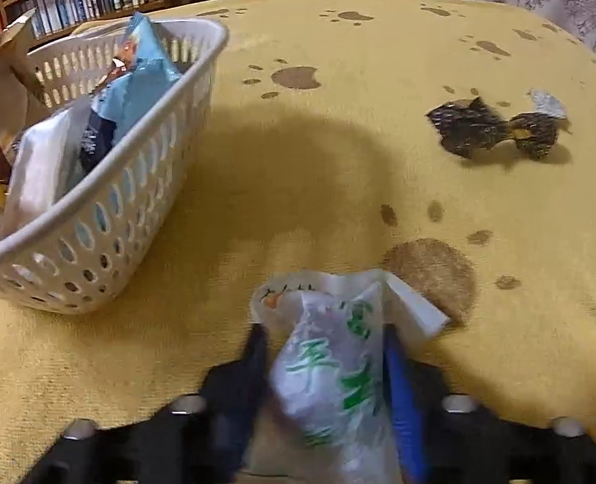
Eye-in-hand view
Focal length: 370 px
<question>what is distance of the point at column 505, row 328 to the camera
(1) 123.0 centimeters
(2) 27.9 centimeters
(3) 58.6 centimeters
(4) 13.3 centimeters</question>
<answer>(4)</answer>
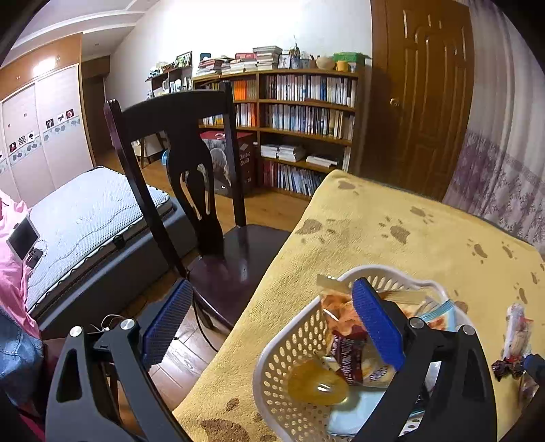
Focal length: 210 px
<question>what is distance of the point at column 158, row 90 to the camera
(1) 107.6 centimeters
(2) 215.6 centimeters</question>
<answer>(2)</answer>
